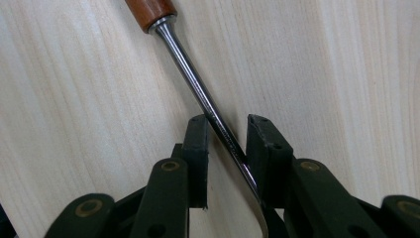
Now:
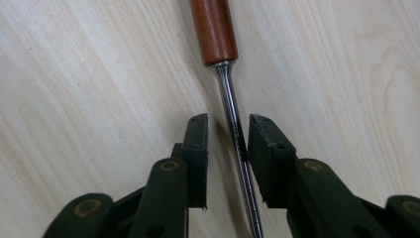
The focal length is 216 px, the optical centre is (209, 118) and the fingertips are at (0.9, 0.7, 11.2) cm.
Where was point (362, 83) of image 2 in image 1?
[407, 69]
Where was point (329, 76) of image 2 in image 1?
[375, 54]
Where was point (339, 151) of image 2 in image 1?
[368, 144]
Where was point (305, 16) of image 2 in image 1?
out of view
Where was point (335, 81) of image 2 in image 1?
[380, 61]
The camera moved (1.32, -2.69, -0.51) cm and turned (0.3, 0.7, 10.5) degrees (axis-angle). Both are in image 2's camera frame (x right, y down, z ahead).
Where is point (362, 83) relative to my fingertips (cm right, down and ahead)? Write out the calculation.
Match in image 1: (407, 69)
Lens distortion: small
Corrected for the turn = (407, 69) rotated by (-0.3, -0.7, -10.5) degrees = (390, 36)
Shift in y = 36 − 83 = -47 px
Pixels from centre = 36 − 118 = -82 px
Depth = (focal length × move down − pixels from centre × move ahead) ÷ shift = (216 × (-2.69) − (-82) × (-0.51)) ÷ (-47) = (-581.04 − 41.82) ÷ (-47) = -622.86 ÷ (-47) = 13.3 cm
Right of the camera = (x − centre x) × depth ÷ focal length = (362 − 209) × 13.3 ÷ 216 = 9.4 cm
Down from the camera = (y − centre y) × depth ÷ focal length = (83 − 118) × 13.3 ÷ 216 = -2.2 cm
Offset = (right, down, depth) − fingertips = (9.4, -2.2, 13.3) − (0.9, 0.7, 11.2) = (8.5, -2.9, 2.1) cm
If I closed now, would that point be between the fingertips? no
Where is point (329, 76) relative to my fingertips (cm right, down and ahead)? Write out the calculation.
Match in image 1: (375, 54)
Lens distortion: small
Corrected for the turn = (375, 54) rotated by (-0.3, -0.7, -10.5) degrees = (356, 27)
Shift in y = 27 − 76 = -49 px
Pixels from centre = 27 − 118 = -91 px
Depth = (focal length × move down − pixels from centre × move ahead) ÷ shift = (216 × (-2.69) − (-91) × (-0.51)) ÷ (-49) = (-581.04 − 46.41) ÷ (-49) = -627.45 ÷ (-49) = 12.8 cm
Right of the camera = (x − centre x) × depth ÷ focal length = (329 − 209) × 12.8 ÷ 216 = 7.1 cm
Down from the camera = (y − centre y) × depth ÷ focal length = (76 − 118) × 12.8 ÷ 216 = -2.5 cm
Offset = (right, down, depth) − fingertips = (7.1, -2.5, 12.8) − (0.9, 0.7, 11.2) = (6.2, -3.2, 1.6) cm
If I closed now, would that point be between the fingertips? no
